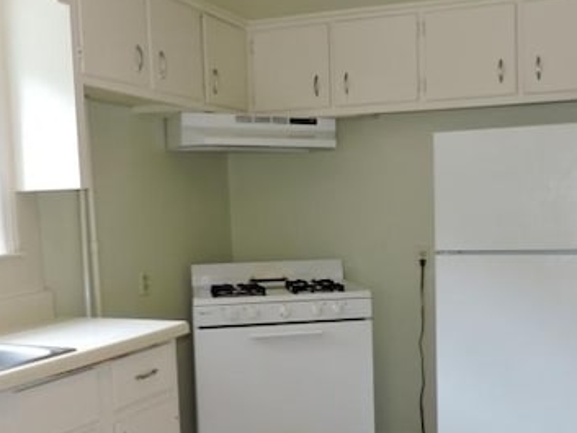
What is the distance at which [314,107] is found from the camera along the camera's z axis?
3.65 m

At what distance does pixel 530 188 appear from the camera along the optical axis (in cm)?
286

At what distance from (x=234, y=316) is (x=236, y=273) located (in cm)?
53

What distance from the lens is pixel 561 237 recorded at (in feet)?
9.25

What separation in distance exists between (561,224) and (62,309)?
2014 millimetres

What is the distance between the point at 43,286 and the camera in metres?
2.84

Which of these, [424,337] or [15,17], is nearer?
[15,17]

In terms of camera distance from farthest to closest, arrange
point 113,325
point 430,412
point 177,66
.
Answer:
1. point 430,412
2. point 177,66
3. point 113,325

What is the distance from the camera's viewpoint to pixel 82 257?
9.90 feet

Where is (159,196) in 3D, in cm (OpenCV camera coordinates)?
(-62, -9, 357)

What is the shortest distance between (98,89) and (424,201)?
70.9 inches

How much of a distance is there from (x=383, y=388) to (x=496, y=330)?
1.14 m

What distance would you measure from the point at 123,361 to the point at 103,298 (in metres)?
0.87

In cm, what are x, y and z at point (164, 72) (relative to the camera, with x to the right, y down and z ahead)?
(-52, -60, 310)

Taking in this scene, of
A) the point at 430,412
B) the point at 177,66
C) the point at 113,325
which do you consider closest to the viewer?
the point at 113,325

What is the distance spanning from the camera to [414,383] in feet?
12.6

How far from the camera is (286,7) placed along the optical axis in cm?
350

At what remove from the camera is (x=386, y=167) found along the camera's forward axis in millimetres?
3874

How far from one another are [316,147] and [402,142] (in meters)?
0.54

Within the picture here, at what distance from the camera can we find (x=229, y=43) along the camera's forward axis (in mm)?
3605

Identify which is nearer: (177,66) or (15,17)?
(15,17)

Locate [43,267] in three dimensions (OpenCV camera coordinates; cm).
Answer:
(-94, 20, 285)

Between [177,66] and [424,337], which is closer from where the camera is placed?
[177,66]
